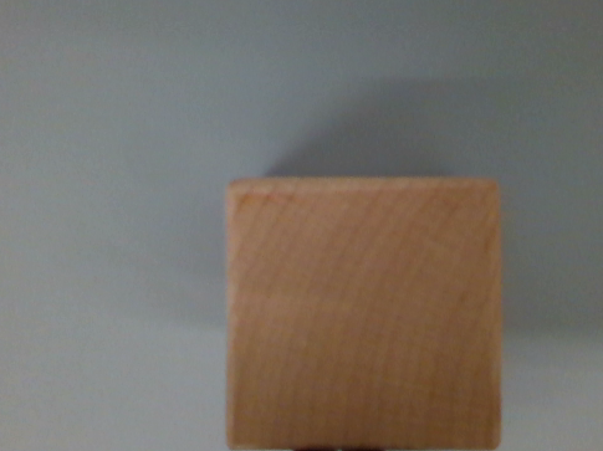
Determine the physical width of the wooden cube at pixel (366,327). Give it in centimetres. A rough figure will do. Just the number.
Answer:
4
